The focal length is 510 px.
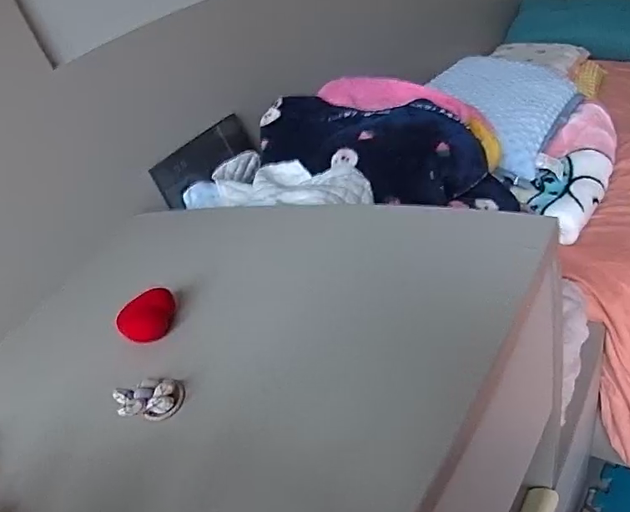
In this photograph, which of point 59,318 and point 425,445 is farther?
point 59,318

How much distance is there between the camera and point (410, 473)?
199 mm

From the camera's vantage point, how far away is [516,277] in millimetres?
284

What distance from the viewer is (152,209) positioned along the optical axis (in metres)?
0.646

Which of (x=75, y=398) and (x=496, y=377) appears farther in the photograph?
(x=75, y=398)

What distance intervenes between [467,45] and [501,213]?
1238mm

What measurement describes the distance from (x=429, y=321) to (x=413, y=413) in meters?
0.064

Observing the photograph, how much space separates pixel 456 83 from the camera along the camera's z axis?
3.056ft

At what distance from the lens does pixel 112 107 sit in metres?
0.593

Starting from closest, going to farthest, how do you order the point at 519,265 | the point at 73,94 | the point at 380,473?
the point at 380,473
the point at 519,265
the point at 73,94

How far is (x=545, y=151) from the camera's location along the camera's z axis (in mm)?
798

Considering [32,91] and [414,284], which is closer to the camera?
[414,284]

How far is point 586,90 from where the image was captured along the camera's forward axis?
1157 millimetres

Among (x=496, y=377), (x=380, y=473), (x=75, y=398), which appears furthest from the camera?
(x=75, y=398)

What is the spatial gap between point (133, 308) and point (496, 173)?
58.7 cm

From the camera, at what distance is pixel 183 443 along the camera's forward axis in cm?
25.9

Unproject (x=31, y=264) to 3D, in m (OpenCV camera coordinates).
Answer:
(-0.319, -0.006, 0.522)

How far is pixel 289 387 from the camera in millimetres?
268

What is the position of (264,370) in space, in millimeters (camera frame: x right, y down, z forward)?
(-29, 65, 287)

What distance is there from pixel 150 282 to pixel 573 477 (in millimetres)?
620

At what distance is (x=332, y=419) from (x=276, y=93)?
26.34 inches

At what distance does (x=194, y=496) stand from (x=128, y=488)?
0.047 meters

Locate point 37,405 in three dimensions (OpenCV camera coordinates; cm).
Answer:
(-21.8, 10.7, 34.7)
